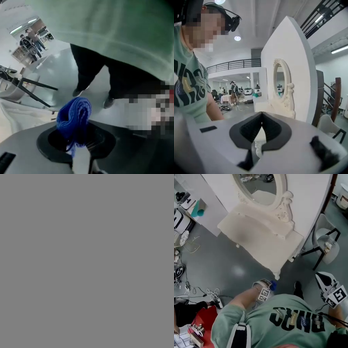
Query: How far into the scene is point (60, 97), counting from the camera? In cm, please.
Result: 91.9 centimeters.
Query: Length of the straight line joining the blue cloth at (74, 117) and point (49, 71)? In cm, please.
Result: 163.8 centimeters.
Query: In this image, which is closer: point (58, 53) or the blue cloth at (74, 117)?
Result: The blue cloth at (74, 117).
Query: In this picture, how far from the camera is point (47, 60)? In cm, please.
Result: 163.5 centimeters.
Query: What's the distance from my viewpoint to point (103, 94)? In cm, please.
Result: 88.1 centimeters.
Query: What's the depth of point (99, 76) in this frame? In cm, please.
Result: 102.6 centimeters.
Query: depth of point (49, 71)
In cm, please.
Result: 130.8 centimeters.
Query: what is distance of point (79, 122) to the camera
In cm, please.
Result: 7.7 centimeters.
